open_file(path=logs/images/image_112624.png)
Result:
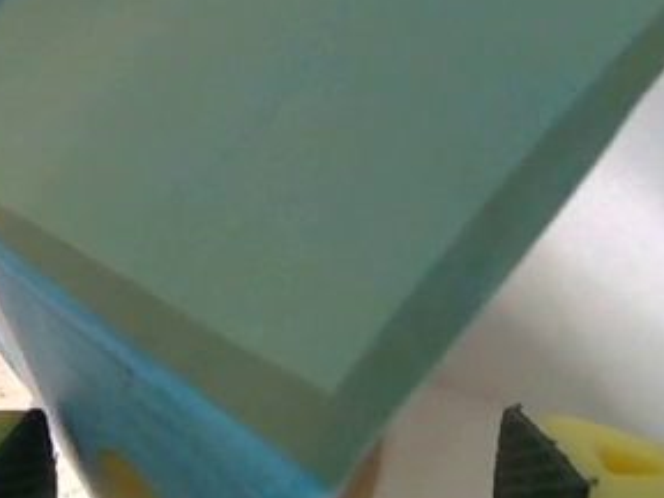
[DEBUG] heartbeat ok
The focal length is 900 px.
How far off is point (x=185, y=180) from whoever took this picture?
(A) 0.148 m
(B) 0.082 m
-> B
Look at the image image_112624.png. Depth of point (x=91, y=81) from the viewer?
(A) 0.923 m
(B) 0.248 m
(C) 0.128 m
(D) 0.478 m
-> C
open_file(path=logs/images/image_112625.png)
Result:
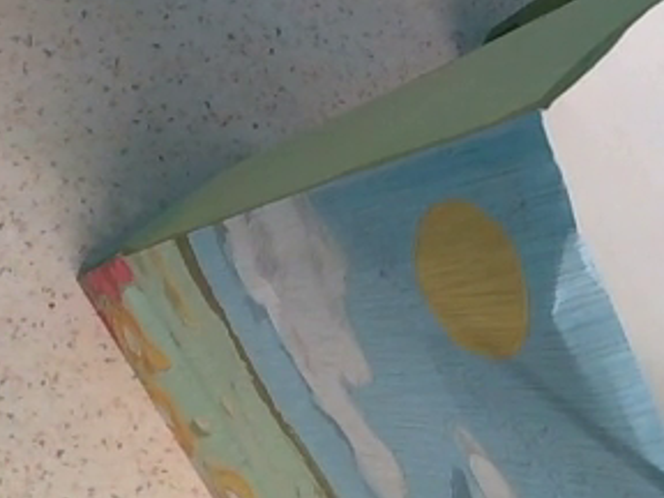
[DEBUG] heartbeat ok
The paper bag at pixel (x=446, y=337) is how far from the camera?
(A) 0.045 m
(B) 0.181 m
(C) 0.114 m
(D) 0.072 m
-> B
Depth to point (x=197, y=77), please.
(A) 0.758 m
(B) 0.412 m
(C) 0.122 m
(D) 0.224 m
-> B
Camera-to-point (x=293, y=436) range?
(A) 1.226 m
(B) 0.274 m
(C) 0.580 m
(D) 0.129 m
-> B
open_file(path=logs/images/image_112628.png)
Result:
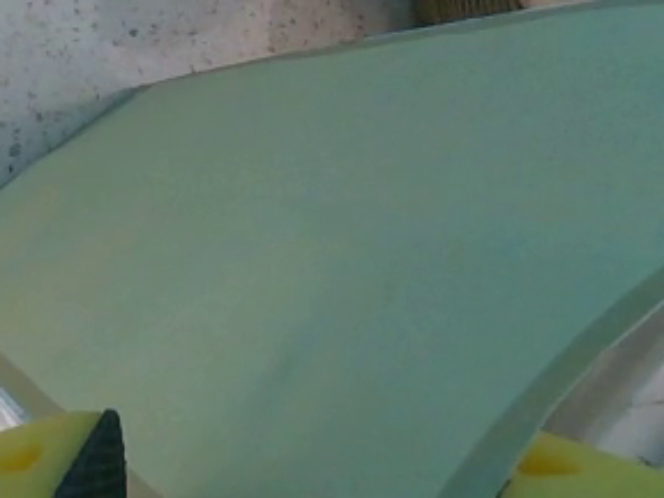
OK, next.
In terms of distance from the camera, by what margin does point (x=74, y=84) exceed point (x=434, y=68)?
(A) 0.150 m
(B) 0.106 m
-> A
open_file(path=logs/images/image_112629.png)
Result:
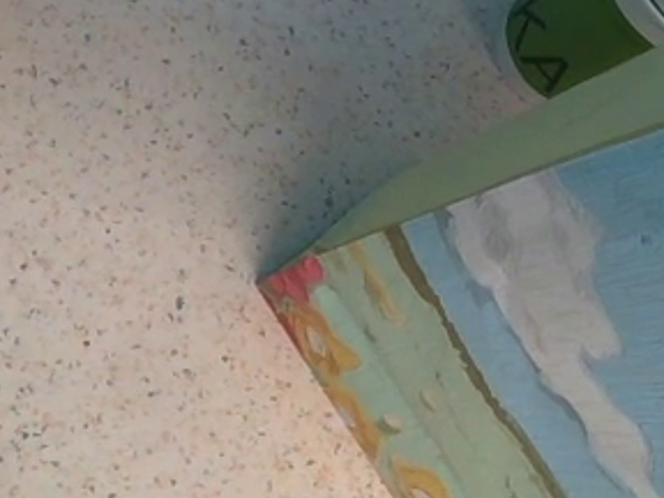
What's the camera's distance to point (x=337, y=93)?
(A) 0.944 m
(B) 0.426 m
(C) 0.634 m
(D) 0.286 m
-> B
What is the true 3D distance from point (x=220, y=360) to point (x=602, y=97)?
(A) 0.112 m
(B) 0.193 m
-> B
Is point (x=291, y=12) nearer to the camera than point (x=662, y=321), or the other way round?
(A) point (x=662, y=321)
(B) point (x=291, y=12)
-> A
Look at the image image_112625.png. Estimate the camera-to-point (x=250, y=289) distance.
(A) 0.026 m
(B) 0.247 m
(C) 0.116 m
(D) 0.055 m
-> B
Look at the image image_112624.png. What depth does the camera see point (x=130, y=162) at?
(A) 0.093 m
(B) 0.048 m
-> A
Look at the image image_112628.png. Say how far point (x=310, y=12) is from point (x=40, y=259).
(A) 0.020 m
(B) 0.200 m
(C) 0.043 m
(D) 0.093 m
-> B
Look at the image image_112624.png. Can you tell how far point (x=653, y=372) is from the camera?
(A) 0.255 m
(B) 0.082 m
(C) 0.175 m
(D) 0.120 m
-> A
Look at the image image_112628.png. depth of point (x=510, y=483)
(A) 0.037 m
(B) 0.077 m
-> B
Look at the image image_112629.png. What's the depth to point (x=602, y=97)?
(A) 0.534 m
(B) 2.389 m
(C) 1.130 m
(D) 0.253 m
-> D
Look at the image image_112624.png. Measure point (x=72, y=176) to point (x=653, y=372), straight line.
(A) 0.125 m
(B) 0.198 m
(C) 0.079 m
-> B
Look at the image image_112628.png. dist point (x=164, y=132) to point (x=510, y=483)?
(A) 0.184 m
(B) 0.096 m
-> A
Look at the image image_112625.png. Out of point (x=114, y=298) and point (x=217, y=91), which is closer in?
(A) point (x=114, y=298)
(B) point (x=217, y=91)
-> A
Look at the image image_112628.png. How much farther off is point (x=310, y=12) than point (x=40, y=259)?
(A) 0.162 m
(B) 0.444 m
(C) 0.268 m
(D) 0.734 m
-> A
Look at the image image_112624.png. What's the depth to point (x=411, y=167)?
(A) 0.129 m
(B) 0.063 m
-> B
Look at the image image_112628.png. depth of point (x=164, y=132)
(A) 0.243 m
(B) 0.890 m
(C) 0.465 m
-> A
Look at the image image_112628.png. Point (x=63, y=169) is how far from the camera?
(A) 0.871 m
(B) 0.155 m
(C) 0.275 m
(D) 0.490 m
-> C
